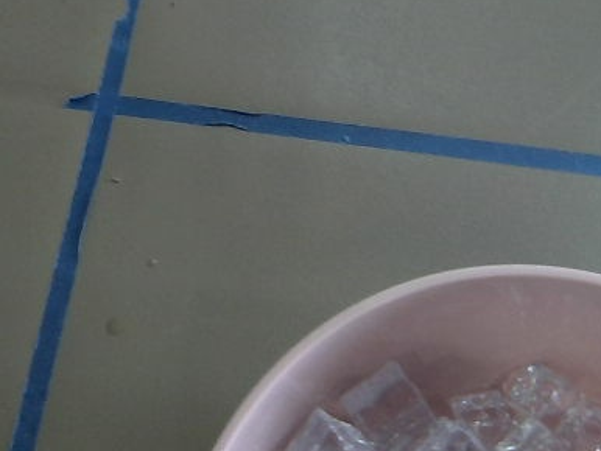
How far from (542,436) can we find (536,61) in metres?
0.177

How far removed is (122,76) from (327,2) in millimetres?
108

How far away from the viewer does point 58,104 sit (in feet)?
1.093

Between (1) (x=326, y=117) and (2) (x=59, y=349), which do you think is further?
(1) (x=326, y=117)

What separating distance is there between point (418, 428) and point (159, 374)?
0.107 meters

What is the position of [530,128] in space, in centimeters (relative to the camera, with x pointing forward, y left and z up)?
(34.0, -10.5, 4.5)

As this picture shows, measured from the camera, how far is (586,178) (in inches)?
13.15

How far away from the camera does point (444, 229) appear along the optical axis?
1.062ft

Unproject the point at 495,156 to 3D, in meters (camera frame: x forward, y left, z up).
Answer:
(0.335, -0.088, 0.032)

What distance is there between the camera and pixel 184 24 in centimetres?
34.8

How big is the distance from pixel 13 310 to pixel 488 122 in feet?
0.753

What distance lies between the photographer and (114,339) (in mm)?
303

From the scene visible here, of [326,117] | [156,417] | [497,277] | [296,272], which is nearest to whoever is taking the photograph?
[497,277]

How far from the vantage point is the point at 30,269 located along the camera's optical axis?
31.0 centimetres

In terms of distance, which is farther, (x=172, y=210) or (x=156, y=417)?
(x=172, y=210)

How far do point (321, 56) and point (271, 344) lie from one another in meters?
0.139

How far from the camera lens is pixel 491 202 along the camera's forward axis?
32.8 centimetres

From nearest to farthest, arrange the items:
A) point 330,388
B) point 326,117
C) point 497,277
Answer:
1. point 497,277
2. point 330,388
3. point 326,117

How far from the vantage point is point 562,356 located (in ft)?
0.847

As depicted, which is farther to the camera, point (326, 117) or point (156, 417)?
point (326, 117)

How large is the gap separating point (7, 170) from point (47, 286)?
0.197ft

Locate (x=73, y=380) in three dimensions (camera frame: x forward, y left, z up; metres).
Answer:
(0.297, 0.095, -0.065)

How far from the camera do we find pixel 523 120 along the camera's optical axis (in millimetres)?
341
